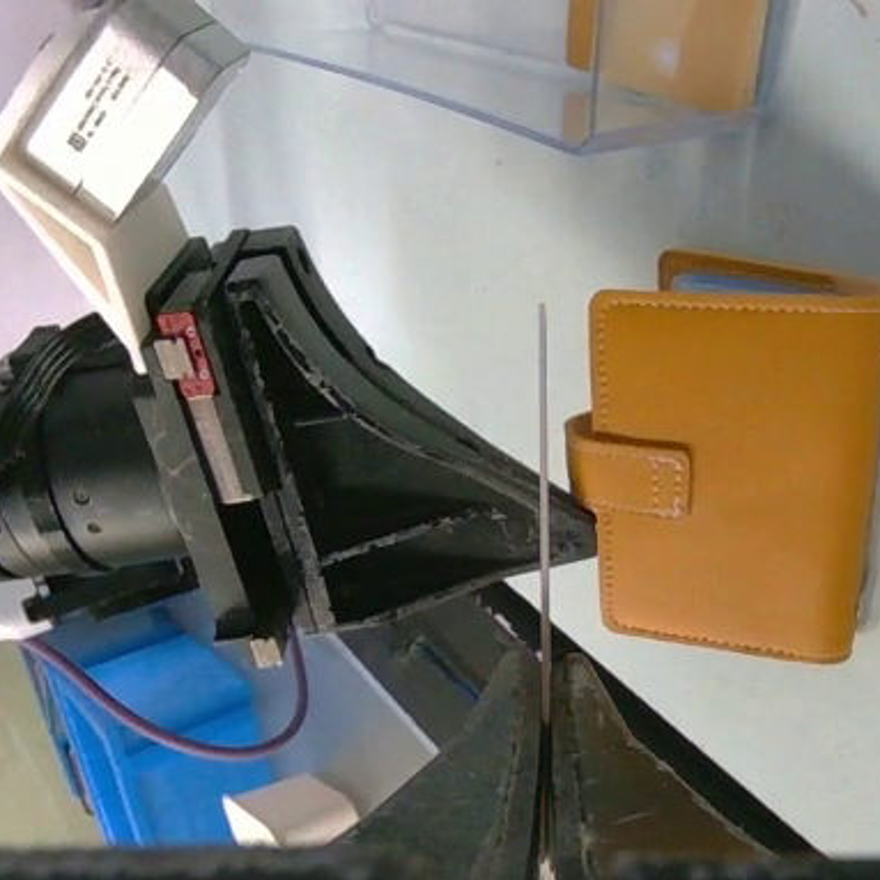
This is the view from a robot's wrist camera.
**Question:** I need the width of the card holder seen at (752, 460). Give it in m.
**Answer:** 0.085 metres

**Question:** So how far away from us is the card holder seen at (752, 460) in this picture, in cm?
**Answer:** 26.6 centimetres

